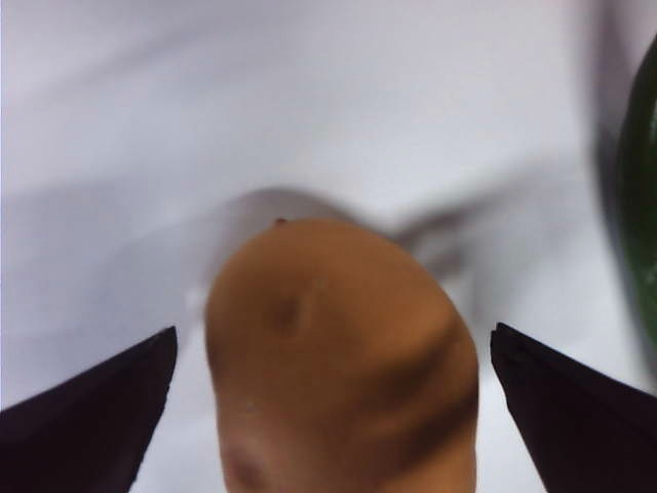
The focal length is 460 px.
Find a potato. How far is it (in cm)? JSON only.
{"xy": [343, 356], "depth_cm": 8.9}
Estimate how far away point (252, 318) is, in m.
0.094
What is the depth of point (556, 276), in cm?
16.4
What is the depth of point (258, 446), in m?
0.091
